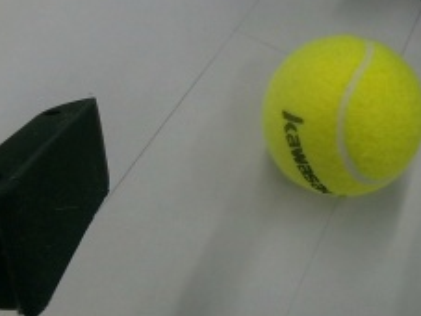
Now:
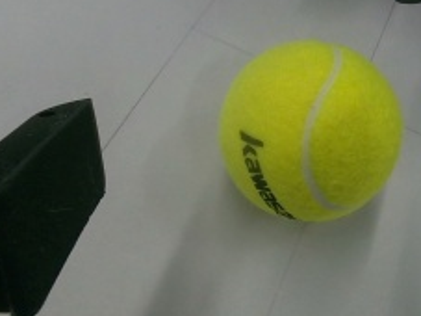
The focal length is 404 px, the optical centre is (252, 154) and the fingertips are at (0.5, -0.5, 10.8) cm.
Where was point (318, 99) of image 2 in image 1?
[351, 82]
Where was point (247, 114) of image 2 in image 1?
[289, 96]
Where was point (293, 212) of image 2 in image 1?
[328, 184]
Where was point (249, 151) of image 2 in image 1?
[290, 128]
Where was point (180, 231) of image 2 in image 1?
[223, 205]
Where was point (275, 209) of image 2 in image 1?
[311, 181]
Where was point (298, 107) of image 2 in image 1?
[334, 88]
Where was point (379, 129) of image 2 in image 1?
[405, 109]
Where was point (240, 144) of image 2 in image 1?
[282, 122]
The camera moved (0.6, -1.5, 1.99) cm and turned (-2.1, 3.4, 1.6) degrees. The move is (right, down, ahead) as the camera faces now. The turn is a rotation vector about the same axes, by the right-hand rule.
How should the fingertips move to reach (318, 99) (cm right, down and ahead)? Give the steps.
In image 1: (351, 82)
Lens distortion: small
Without the rotation = (351, 82) rotated by (2.1, -3.4, -1.6) degrees = (324, 65)
Shift in y = 65 - 99 = -34 px
Pixels from centre = 65 - 154 = -89 px
Depth = (focal length * move down - pixels from centre * move ahead) / shift = (404 * (-1.5) - (-89) * 1.99) / (-34) = (-606 - (-177.11)) / (-34) = -428.89 / (-34) = 12.6 cm
Right of the camera = (x - centre x) * depth / focal length = (318 - 252) * 12.6 / 404 = 2.1 cm
Down from the camera = (y - centre y) * depth / focal length = (99 - 154) * 12.6 / 404 = -1.7 cm
Offset = (right, down, depth) - fingertips = (2.1, -1.7, 12.6) - (0.5, -0.5, 10.8) = (1.6, -1.2, 1.8) cm
Between the fingers? no
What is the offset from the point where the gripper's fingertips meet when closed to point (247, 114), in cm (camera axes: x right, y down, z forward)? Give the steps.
In image 1: (289, 96)
Lens distortion: small
Without the rotation = (289, 96) rotated by (2.1, -3.4, -1.6) degrees = (263, 80)
Shift in y = 80 - 114 = -34 px
Pixels from centre = 80 - 154 = -74 px
Depth = (focal length * move down - pixels from centre * move ahead) / shift = (404 * (-1.5) - (-74) * 1.99) / (-34) = (-606 - (-147.26)) / (-34) = -458.74 / (-34) = 13.5 cm
Right of the camera = (x - centre x) * depth / focal length = (247 - 252) * 13.5 / 404 = -0.2 cm
Down from the camera = (y - centre y) * depth / focal length = (114 - 154) * 13.5 / 404 = -1.3 cm
Offset = (right, down, depth) - fingertips = (-0.2, -1.3, 13.5) - (0.5, -0.5, 10.8) = (-0.7, -0.8, 2.7) cm
Between the fingers? no
